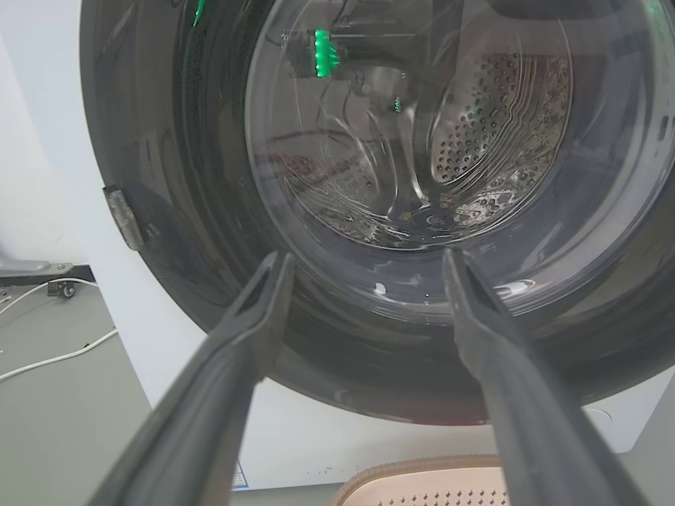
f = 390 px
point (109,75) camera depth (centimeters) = 24.7
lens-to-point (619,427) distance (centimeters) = 48.1
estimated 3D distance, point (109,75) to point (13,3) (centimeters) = 8.7
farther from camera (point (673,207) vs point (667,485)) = point (667,485)
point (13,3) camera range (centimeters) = 25.4
